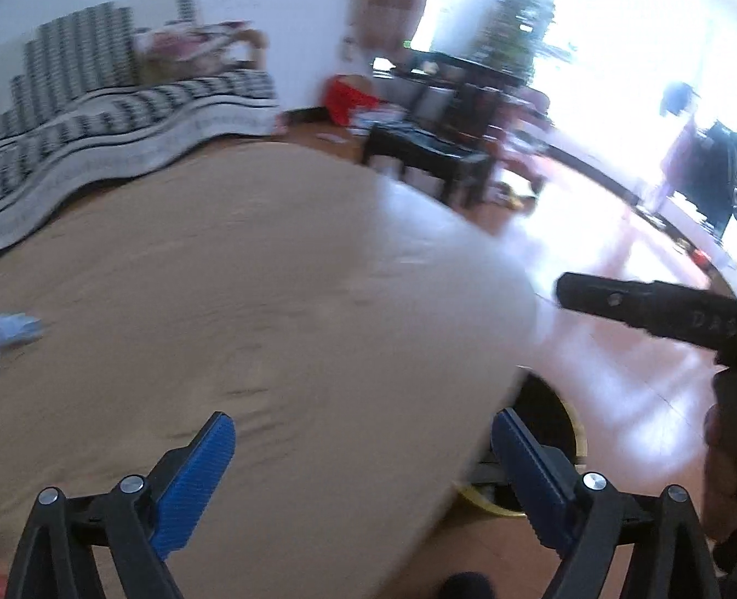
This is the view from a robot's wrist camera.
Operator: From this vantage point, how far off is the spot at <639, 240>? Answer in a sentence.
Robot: That's 70.6 inches.
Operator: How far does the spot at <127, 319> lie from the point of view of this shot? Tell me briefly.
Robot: 9.0 inches.
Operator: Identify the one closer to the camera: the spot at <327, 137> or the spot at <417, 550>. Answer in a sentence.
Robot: The spot at <417, 550> is closer.
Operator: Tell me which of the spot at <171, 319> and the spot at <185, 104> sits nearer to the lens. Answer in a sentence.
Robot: It's the spot at <171, 319>.
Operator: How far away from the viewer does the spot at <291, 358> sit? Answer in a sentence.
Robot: I'd estimate 9.1 inches.
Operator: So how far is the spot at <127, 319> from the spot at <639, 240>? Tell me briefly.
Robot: Roughly 105.1 inches in a straight line.
